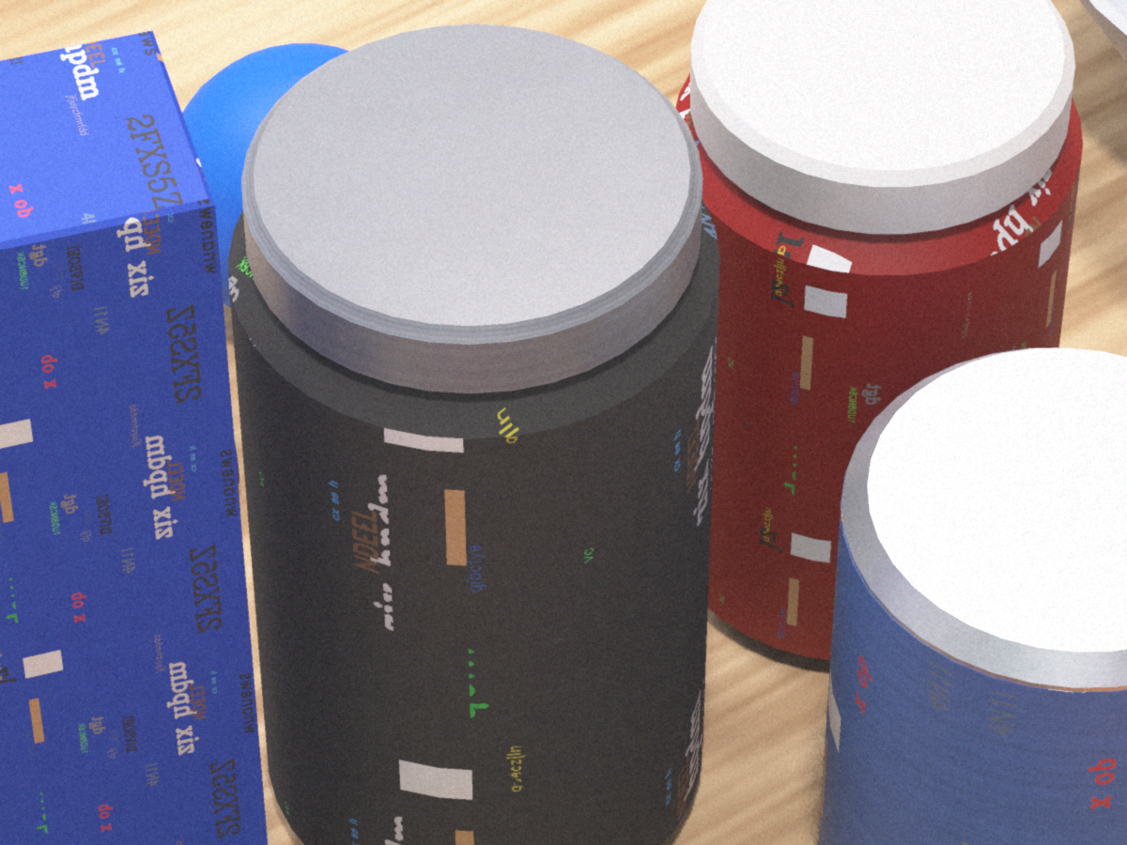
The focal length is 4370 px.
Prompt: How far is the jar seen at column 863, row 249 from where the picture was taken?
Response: 0.742 m

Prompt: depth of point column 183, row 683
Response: 0.699 m

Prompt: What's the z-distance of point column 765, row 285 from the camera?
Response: 0.752 m

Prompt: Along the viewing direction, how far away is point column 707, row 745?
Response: 0.810 m

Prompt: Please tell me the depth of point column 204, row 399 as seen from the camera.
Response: 0.654 m

